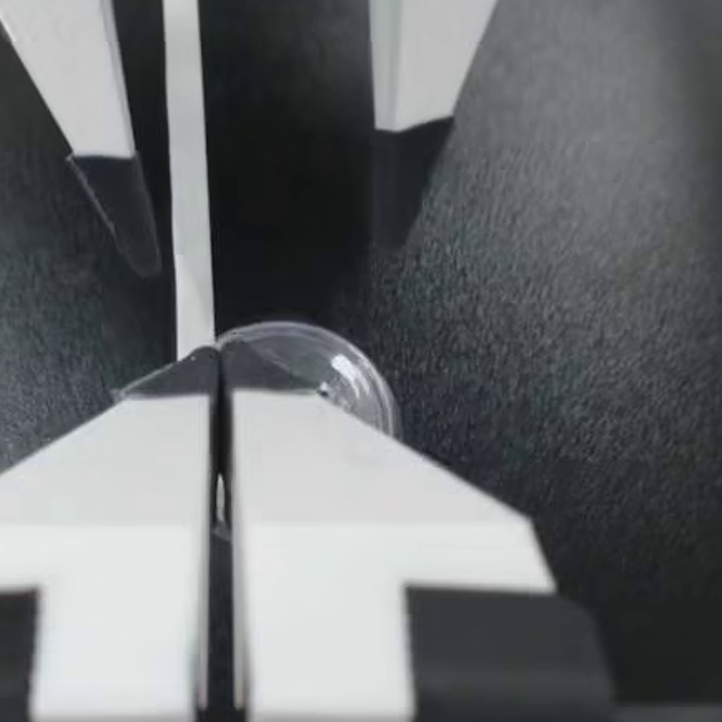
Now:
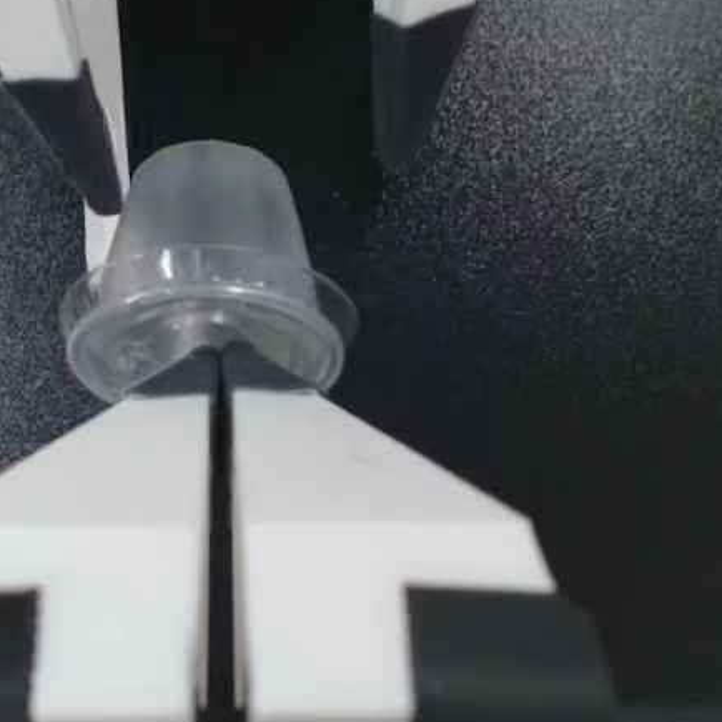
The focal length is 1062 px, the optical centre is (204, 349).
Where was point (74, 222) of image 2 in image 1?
hidden
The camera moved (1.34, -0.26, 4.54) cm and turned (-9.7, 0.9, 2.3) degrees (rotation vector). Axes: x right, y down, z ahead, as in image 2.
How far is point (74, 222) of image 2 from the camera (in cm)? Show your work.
Match in image 1: hidden, so can't triangulate
Estimated depth ~ 19.4 cm
